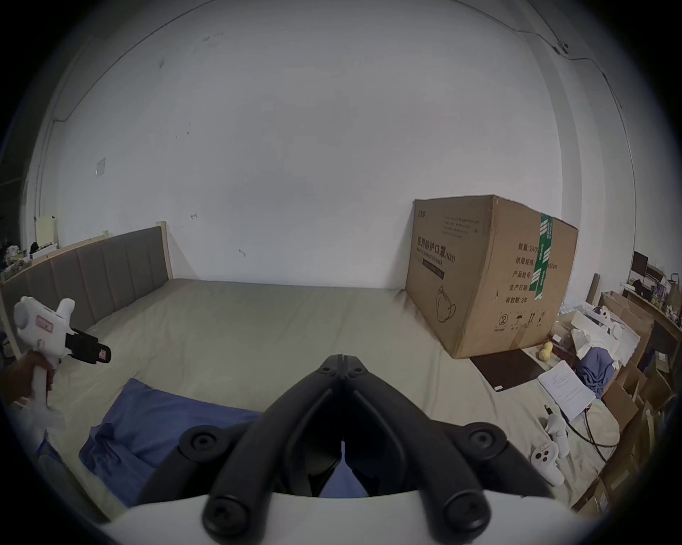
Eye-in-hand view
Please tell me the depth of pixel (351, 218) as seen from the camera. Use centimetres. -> 101.6 centimetres from the camera.
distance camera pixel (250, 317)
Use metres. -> I'd say 0.727 metres.
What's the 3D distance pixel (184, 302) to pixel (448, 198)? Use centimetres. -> The distance is about 121.0 centimetres.
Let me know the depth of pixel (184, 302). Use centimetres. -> Around 76.6 centimetres.
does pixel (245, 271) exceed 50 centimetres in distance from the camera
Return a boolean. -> True
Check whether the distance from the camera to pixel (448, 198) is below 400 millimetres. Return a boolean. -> False
